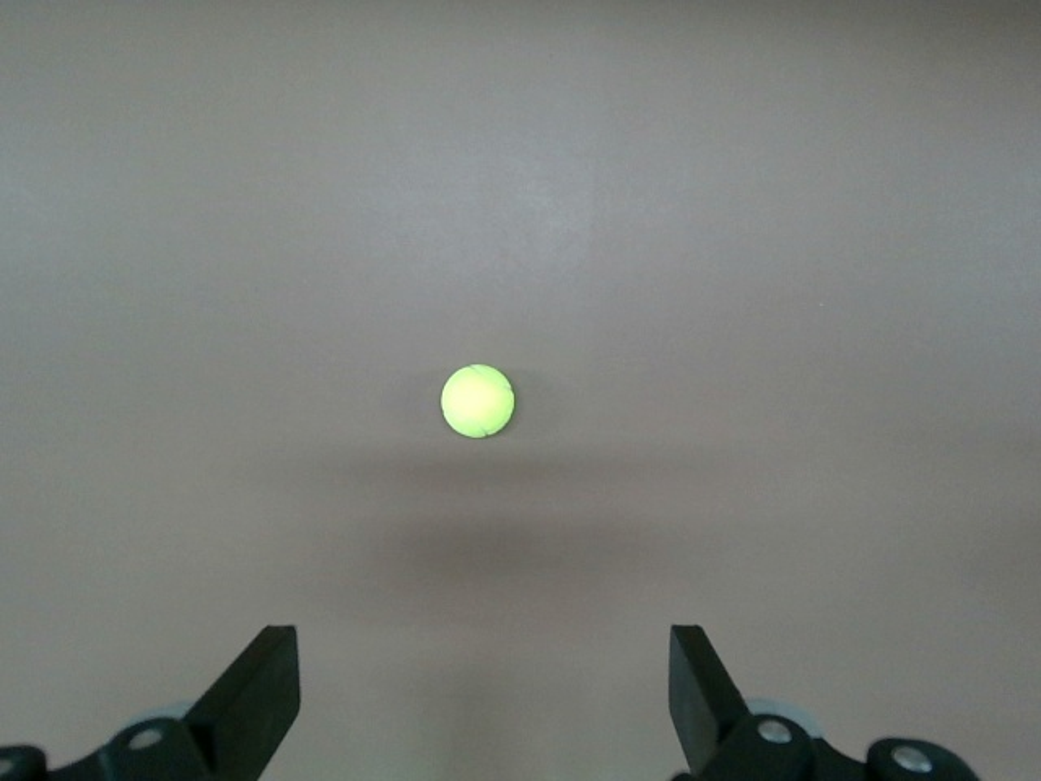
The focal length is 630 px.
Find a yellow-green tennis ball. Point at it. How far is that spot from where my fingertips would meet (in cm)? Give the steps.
Where the fingertips would meet: pixel (486, 636), depth ≈ 16.4 cm
Yellow-green tennis ball: pixel (479, 391), depth ≈ 55.9 cm
Ahead = object depth − fingertip depth = 55.9 − 16.4 = 39.5 cm
Right of the fingertips ≈ -3.1 cm
Down from the fingertips ≈ -6.8 cm
Distance = √(ahead² + right² + down²) = √(39.5² + (-3.1)² + (-6.8)²) = 40.2 cm
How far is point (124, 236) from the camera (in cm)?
58.5
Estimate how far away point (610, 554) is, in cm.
62.8
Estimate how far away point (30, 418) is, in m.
0.610
